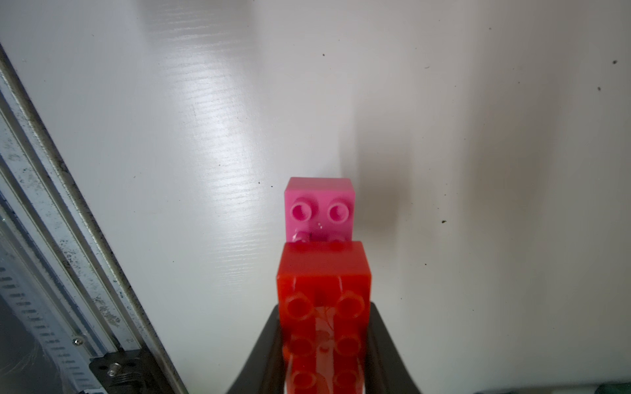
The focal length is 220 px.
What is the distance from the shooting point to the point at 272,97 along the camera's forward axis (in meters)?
0.172

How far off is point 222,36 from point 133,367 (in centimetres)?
37.5

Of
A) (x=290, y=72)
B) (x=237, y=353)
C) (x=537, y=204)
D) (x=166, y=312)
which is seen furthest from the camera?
(x=237, y=353)

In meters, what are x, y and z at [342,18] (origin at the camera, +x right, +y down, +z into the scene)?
(0.017, -0.116, 0.156)

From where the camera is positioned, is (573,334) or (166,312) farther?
(573,334)

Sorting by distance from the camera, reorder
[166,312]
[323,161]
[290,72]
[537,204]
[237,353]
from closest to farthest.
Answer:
[290,72]
[323,161]
[537,204]
[166,312]
[237,353]

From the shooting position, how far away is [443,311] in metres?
0.256

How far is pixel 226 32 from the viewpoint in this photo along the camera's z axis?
0.515ft

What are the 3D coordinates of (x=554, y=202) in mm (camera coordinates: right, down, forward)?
(226, 7, 211)

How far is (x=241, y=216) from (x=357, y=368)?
0.158m

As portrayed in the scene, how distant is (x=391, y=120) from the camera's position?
7.11 inches

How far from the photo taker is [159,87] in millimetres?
168

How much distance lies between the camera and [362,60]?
165mm

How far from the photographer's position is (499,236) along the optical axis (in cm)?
22.2

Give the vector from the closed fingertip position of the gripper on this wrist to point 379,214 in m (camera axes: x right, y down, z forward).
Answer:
(0.057, -0.032, 0.115)

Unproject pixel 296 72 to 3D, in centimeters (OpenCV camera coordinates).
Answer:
(-1.6, -8.6, 16.7)

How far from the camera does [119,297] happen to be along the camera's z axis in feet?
0.771

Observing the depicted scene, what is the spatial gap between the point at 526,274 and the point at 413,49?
0.252m

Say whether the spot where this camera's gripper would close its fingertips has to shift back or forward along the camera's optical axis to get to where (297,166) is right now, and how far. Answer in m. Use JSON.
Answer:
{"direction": "forward", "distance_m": 0.097}

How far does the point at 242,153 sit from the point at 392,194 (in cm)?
13.7

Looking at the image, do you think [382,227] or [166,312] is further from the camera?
[166,312]

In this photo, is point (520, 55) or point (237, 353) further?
point (237, 353)

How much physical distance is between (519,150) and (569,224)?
0.103m

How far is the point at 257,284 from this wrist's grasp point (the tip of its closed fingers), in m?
0.159

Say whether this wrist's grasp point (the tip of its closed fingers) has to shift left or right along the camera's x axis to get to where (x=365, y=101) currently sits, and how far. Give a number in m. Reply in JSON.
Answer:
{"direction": "right", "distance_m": 0.037}

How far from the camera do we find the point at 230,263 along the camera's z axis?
225 mm
